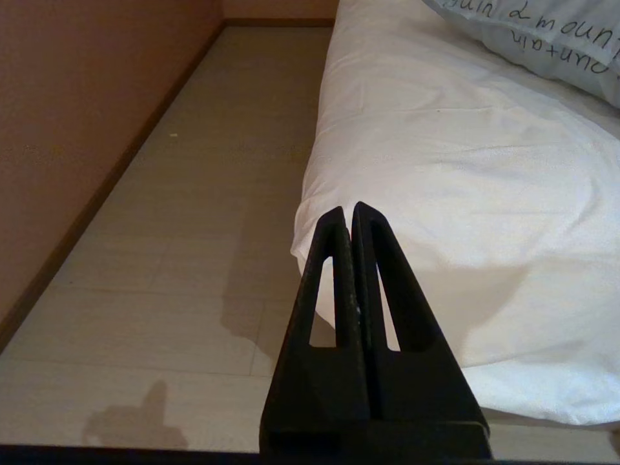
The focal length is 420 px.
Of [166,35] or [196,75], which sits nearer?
[166,35]

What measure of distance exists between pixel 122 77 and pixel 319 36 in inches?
41.78

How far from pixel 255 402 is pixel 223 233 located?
1.587 feet

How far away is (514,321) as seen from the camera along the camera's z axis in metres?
0.450

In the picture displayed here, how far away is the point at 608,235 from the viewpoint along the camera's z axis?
1.280 ft

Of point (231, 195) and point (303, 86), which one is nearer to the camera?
point (231, 195)

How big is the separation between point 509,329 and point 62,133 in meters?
1.124

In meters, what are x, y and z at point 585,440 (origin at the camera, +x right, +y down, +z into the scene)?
(0.490, 0.371, 0.727)

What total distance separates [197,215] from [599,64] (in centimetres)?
100.7

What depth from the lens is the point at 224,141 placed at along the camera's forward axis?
1.456 meters

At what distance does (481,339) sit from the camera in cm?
47.3

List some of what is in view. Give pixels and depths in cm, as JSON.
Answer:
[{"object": "reddish wall", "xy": [27, 128], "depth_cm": 96.8}]

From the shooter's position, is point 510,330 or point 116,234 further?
point 116,234

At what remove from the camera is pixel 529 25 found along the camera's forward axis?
49.9cm

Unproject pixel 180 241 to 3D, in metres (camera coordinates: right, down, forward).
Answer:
(-0.354, 0.026, 1.146)

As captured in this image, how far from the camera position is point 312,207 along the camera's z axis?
0.453 meters

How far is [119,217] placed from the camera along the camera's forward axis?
3.999 feet

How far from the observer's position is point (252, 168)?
4.424 feet
